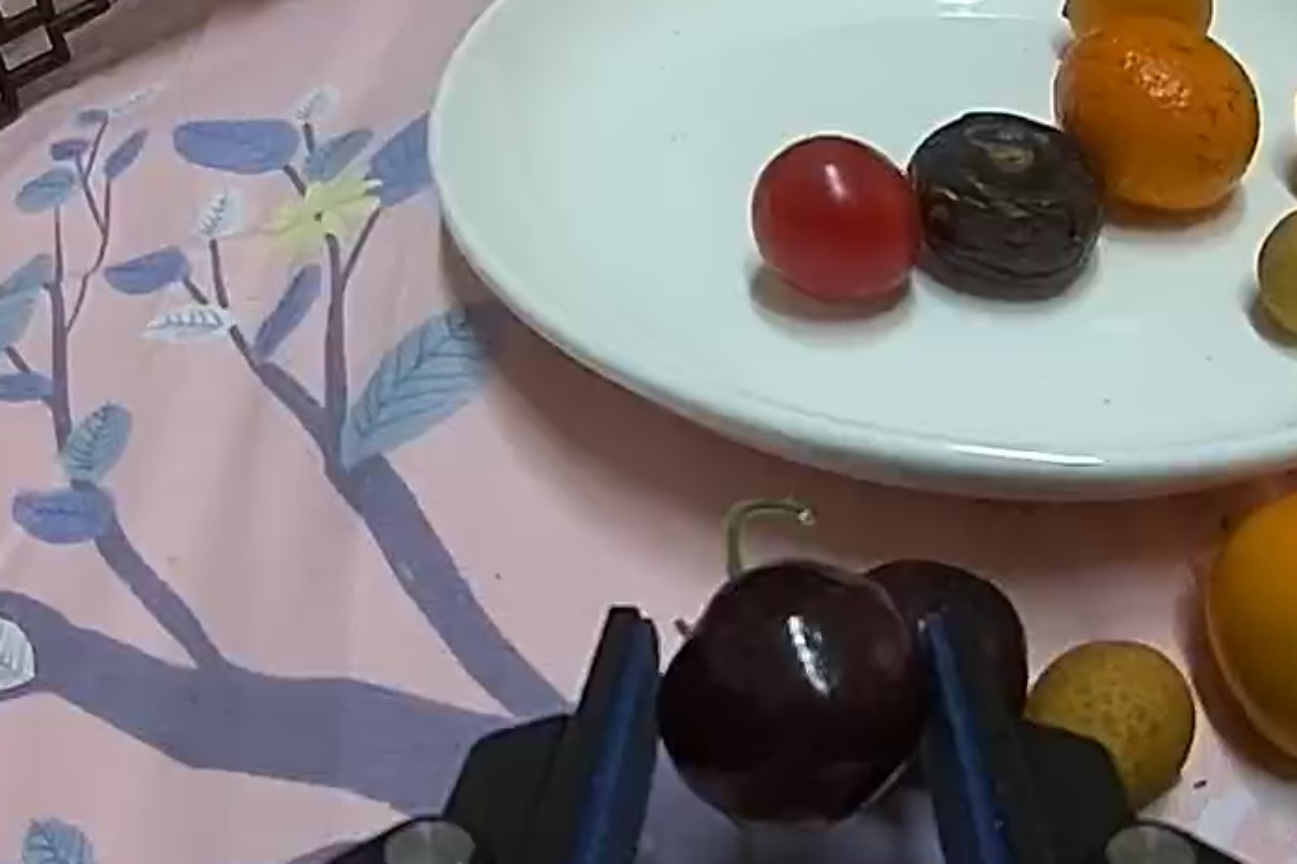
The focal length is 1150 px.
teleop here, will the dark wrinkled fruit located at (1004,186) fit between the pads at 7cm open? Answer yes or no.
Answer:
yes
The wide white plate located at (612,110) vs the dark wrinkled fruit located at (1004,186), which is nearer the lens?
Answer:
the dark wrinkled fruit
